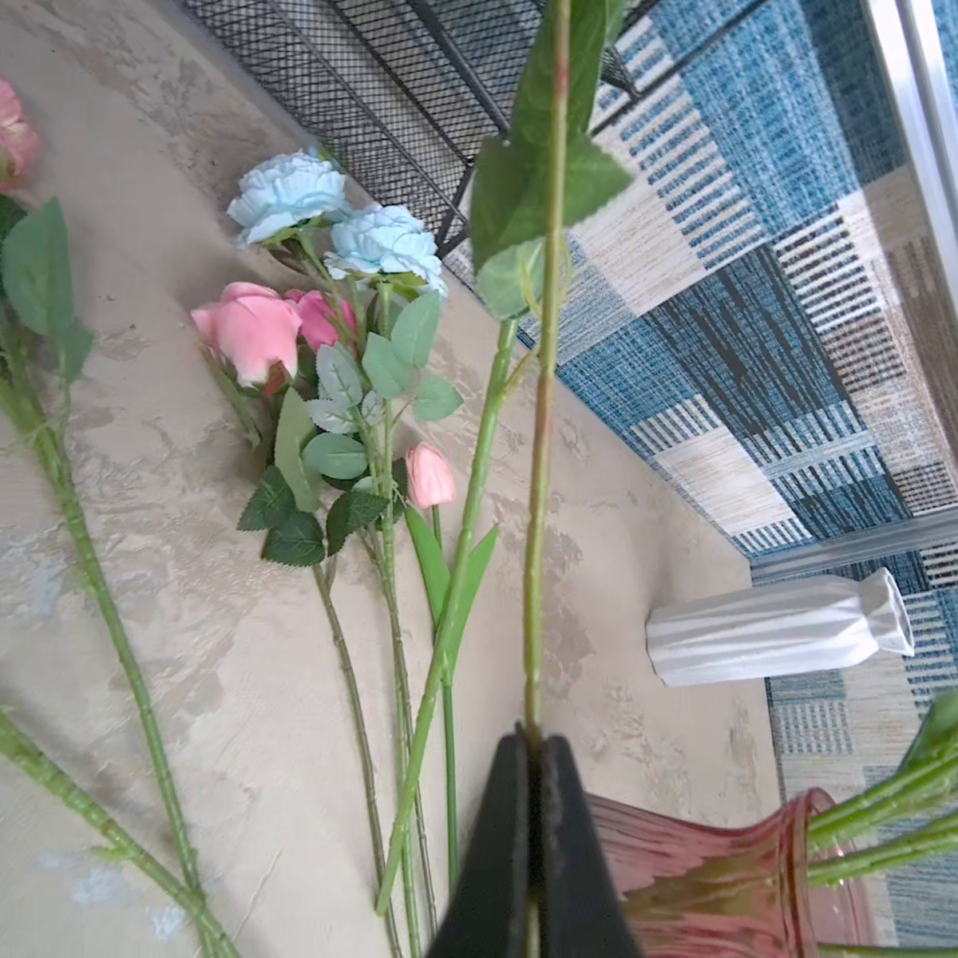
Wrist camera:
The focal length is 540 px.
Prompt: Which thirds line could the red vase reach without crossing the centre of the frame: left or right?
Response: right

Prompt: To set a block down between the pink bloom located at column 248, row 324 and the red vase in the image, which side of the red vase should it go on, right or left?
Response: left

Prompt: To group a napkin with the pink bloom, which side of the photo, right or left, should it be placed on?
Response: left

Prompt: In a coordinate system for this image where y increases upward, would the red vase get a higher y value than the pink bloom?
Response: no

